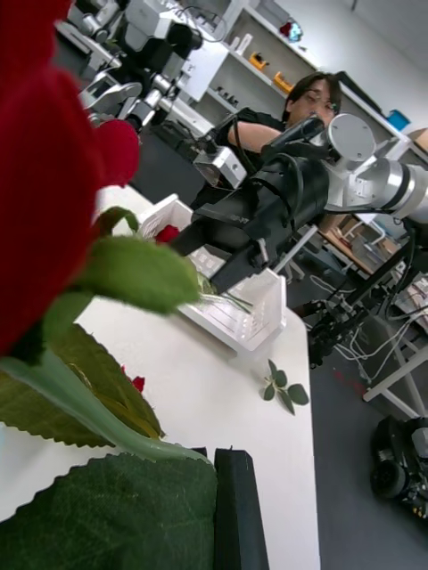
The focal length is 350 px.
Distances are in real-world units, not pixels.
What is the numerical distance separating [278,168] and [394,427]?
242.2 centimetres

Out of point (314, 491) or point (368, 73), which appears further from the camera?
point (368, 73)

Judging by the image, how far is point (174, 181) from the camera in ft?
12.13

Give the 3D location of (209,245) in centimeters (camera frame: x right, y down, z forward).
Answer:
(-0.3, -5.0, 43.9)

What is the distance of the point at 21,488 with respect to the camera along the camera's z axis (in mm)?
347

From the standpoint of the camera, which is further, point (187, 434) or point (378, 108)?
point (378, 108)

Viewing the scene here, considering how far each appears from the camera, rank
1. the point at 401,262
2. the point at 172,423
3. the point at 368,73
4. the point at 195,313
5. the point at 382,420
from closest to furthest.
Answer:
the point at 172,423 → the point at 195,313 → the point at 401,262 → the point at 382,420 → the point at 368,73

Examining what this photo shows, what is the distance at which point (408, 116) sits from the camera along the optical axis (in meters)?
4.48

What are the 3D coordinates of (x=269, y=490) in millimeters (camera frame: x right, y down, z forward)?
(89, 317, 534)

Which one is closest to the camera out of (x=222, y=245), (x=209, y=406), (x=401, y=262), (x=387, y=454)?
(x=222, y=245)

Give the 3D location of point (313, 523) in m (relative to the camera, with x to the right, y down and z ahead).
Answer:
(0.157, 0.371, 0.538)

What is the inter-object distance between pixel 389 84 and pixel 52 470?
17.673 feet

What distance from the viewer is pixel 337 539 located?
1547 mm

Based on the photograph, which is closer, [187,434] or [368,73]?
[187,434]

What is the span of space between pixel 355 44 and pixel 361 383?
13.141 feet

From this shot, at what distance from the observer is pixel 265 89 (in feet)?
14.41

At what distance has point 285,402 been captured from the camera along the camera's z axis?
2.390ft

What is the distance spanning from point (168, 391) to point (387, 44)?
204.89 inches

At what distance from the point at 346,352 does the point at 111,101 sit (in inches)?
106.53

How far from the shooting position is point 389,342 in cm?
354.7

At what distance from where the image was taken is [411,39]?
161.34 inches

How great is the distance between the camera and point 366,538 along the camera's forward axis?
1650mm

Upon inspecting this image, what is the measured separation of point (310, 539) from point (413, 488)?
1872mm
